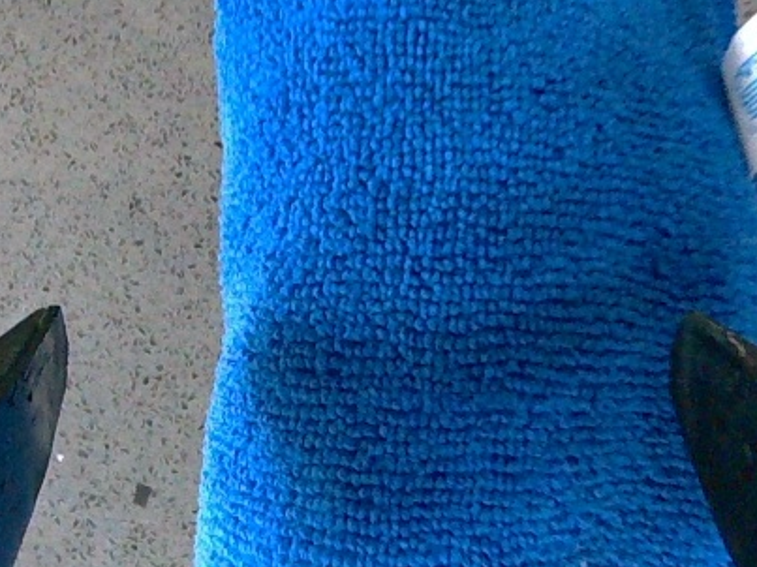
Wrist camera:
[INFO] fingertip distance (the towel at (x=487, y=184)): 3 centimetres
